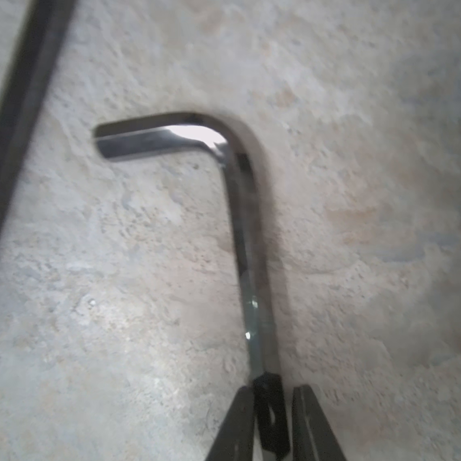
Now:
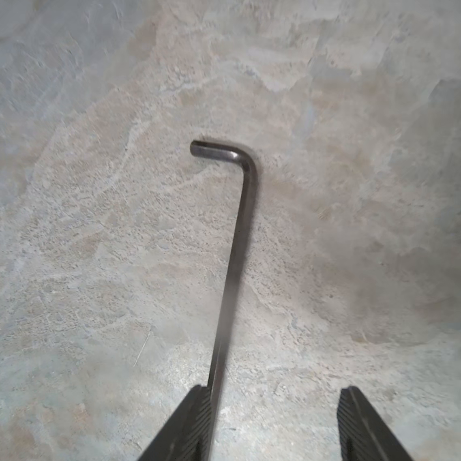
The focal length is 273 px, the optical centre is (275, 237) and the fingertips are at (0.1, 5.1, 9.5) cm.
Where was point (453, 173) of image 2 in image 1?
[435, 0]
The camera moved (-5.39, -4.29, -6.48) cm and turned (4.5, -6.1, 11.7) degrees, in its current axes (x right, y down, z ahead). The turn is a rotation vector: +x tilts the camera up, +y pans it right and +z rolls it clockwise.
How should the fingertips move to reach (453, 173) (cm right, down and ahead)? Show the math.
Match in image 1: (435, 0)
Lens distortion: small
With the camera's turn undone = (435, 0) rotated by (-4.5, 6.1, -11.7) degrees = (413, -6)
Parallax in y = -6 − 173 = -179 px
Pixels from centre = -6 − 237 = -243 px
Depth = (focal length × move down − pixels from centre × move ahead) ÷ parallax = (273 × (-4.29) − (-243) × (-6.48)) ÷ (-179) = (-1171.17 − 1574.64) ÷ (-179) = -2745.81 ÷ (-179) = 15.3 cm
Right of the camera ≈ 10.0 cm
Down from the camera ≈ -3.4 cm
Offset = (right, down, depth) − fingertips = (10.0, -3.4, 15.3) − (0.1, 5.1, 9.5) = (9.9, -8.5, 5.8) cm
Between the fingers? no
